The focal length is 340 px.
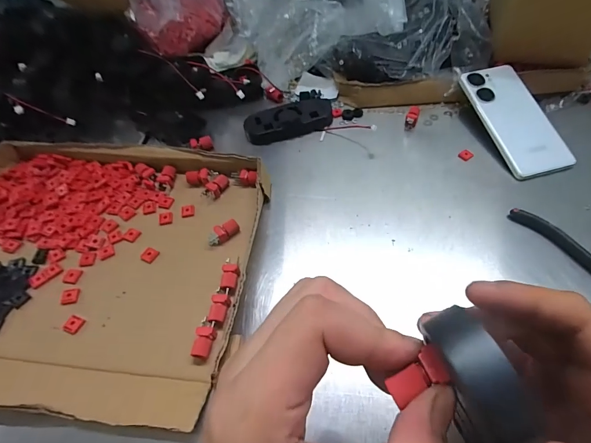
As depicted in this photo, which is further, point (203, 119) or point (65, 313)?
point (203, 119)

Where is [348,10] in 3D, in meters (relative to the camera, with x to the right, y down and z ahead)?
(0.075, -0.290, 0.457)

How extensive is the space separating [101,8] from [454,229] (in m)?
0.566

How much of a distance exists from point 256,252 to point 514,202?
27.6cm

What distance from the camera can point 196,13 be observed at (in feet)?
1.666

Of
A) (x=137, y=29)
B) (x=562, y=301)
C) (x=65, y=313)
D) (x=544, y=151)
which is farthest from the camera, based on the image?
(x=137, y=29)

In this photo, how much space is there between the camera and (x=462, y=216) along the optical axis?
0.335 meters

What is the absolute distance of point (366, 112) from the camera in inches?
17.95

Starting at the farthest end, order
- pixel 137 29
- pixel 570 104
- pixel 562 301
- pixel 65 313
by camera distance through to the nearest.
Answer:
pixel 137 29 > pixel 570 104 > pixel 65 313 > pixel 562 301

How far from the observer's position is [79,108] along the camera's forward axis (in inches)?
18.79

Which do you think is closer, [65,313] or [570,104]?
[65,313]

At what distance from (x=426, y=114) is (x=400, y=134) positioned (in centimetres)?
5.6

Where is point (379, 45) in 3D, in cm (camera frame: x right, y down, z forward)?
(11.9, -24.4, 45.7)

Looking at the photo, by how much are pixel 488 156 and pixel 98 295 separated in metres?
0.436

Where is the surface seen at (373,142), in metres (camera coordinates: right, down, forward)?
(0.101, -0.100, 0.418)

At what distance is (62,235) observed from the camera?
14.66 inches

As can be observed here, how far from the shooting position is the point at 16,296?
1.107ft

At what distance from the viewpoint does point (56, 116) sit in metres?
0.465

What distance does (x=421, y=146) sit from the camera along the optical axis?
1.325ft

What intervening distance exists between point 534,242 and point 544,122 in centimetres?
17.4

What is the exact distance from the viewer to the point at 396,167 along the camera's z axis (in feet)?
1.274

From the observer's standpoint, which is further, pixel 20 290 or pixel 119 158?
pixel 119 158

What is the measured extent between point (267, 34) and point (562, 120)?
16.70 inches
